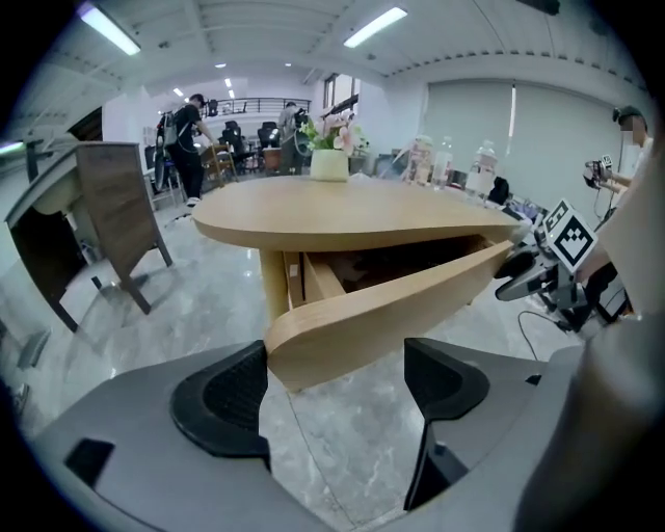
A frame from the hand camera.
What's the distance between pixel (193,312) and the oval wooden coffee table at (353,213)?

Approximately 755 mm.

What's the depth of pixel (297,232) in this frame?

Approximately 105 mm.

Estimate the camera's range to the oval wooden coffee table at (353,213).

Approximately 149 mm.

What's the as-the-crow-flies distance from pixel (393,131) to pixel (297,232)?

Approximately 4264 mm.

